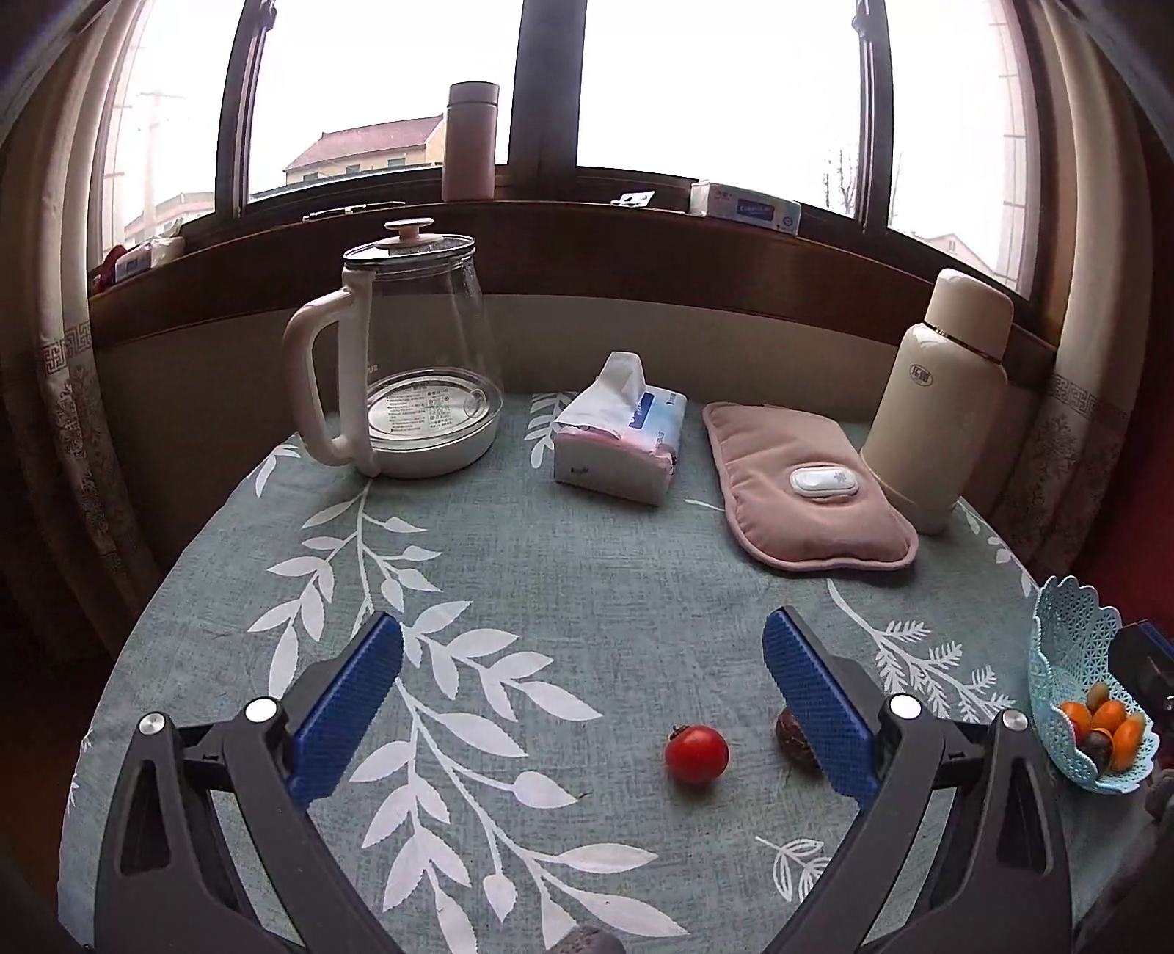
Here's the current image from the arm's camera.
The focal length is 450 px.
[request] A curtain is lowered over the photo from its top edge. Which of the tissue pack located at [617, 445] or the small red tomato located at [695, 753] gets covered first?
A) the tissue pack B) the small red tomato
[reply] A
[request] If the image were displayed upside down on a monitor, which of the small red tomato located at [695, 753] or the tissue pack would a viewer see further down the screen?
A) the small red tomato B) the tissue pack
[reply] B
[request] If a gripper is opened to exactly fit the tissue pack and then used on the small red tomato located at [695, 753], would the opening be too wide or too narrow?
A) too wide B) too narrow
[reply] A
